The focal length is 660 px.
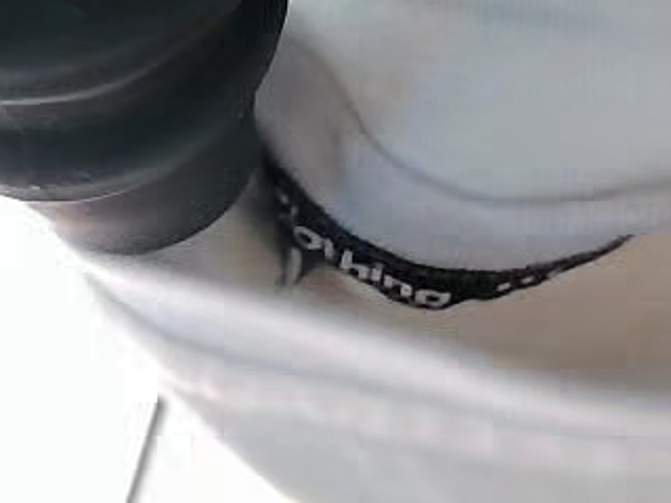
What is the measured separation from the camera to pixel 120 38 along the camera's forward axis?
0.225 feet

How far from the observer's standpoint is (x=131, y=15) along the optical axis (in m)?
0.068

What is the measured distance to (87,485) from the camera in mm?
1281

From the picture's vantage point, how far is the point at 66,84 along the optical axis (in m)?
0.070
